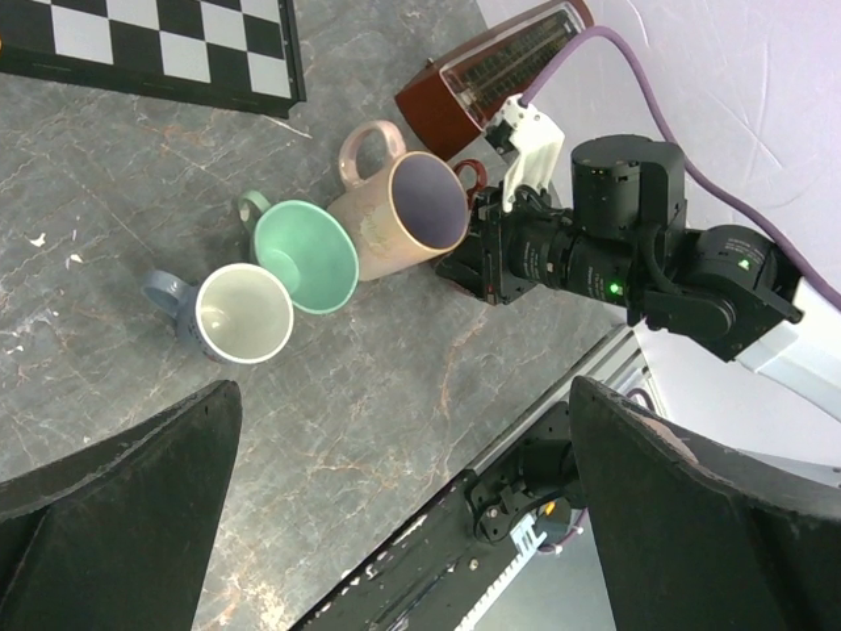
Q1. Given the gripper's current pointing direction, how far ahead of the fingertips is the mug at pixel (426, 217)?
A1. about 12.5 inches

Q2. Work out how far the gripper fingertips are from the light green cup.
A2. about 14.5 inches

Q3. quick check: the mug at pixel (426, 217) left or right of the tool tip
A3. right

